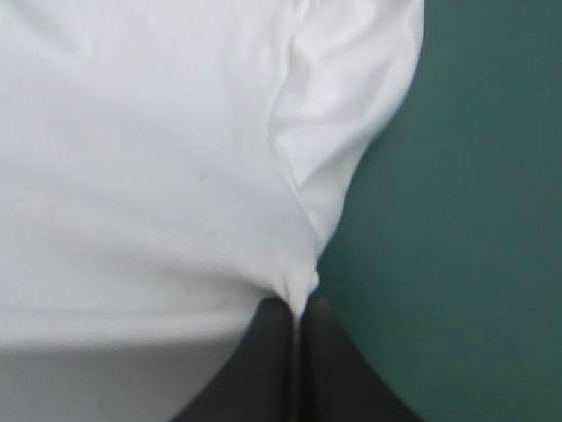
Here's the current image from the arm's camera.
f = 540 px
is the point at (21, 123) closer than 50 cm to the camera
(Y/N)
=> Y
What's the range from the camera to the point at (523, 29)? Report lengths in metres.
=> In camera coordinates, the point at (523, 29) has a depth of 0.311 m.
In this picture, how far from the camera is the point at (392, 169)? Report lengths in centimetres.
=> In this image, the depth of the point at (392, 169) is roughly 31.2 cm.
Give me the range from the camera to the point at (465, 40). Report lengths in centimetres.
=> From the viewpoint of this photo, the point at (465, 40) is 31.2 cm away.
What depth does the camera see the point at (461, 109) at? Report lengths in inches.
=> The depth of the point at (461, 109) is 12.2 in.
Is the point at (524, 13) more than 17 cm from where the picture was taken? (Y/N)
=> Y
